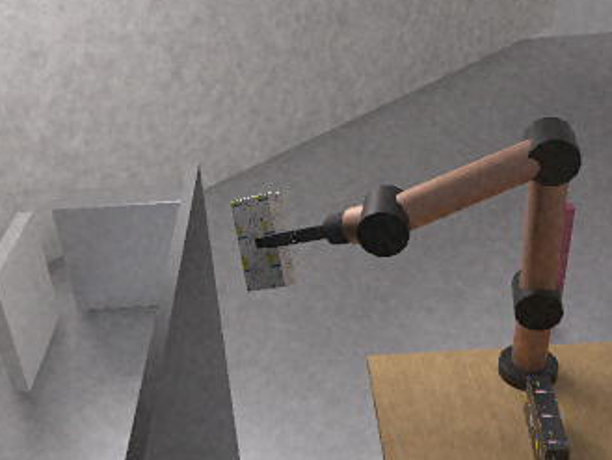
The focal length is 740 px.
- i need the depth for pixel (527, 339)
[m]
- 1.46 metres
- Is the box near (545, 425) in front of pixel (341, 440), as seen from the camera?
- yes
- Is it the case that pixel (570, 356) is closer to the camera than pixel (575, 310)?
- yes
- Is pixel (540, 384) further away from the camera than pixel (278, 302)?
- no
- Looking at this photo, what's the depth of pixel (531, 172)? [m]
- 1.26 metres
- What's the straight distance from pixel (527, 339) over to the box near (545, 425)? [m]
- 0.20 metres
